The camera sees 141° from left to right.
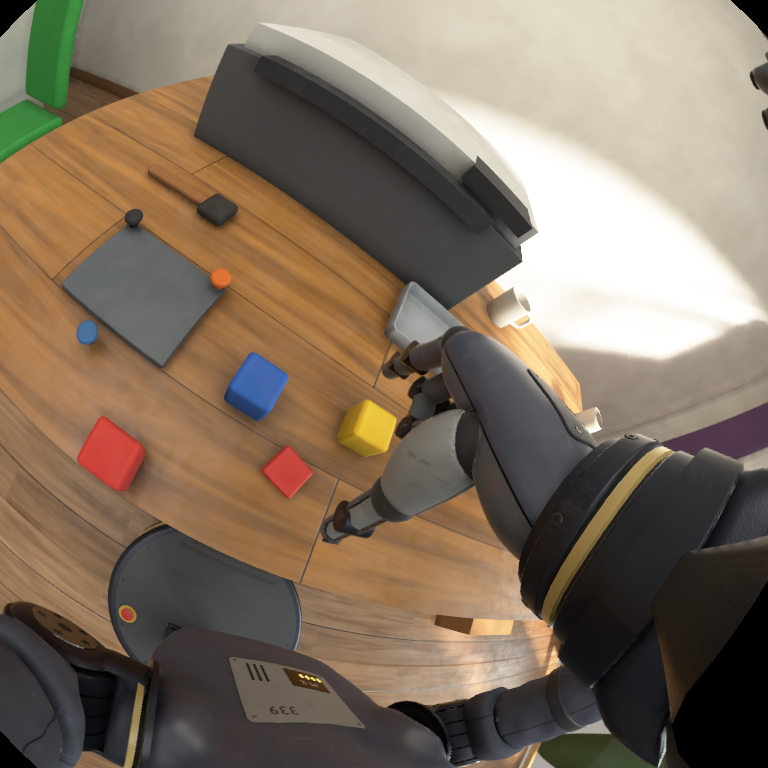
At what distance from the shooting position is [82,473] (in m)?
0.619

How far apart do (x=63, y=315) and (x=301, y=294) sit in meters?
0.323

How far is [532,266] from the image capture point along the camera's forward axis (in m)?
1.490

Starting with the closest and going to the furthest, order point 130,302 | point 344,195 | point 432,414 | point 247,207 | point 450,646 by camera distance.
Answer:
point 432,414 < point 130,302 < point 247,207 < point 344,195 < point 450,646

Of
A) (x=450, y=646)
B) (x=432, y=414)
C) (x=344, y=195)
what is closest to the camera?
(x=432, y=414)

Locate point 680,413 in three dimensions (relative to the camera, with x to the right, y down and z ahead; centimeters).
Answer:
(253.5, 25.2, 180.1)

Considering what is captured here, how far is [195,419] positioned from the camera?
0.284m

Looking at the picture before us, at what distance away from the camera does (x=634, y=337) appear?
1.552 metres

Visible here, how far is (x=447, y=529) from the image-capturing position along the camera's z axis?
1.420 ft

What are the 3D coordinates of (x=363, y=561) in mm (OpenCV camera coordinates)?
(-25, 218, 340)

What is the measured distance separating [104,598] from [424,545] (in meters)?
1.024

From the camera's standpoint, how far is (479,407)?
0.097 metres

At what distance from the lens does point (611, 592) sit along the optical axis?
3.6 centimetres

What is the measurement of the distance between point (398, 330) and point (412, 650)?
1418 mm

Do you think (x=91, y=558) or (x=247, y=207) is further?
(x=91, y=558)

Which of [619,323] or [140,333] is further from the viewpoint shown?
[619,323]

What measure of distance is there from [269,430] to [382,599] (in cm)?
25.7

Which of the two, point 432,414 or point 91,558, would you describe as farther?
point 91,558

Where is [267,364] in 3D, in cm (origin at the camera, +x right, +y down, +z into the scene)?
(-11.9, -2.0, 30.3)

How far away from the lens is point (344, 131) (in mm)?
354

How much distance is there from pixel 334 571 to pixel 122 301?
1.288ft

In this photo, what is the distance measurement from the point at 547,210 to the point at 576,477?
1.626m

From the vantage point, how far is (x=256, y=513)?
11.44 inches
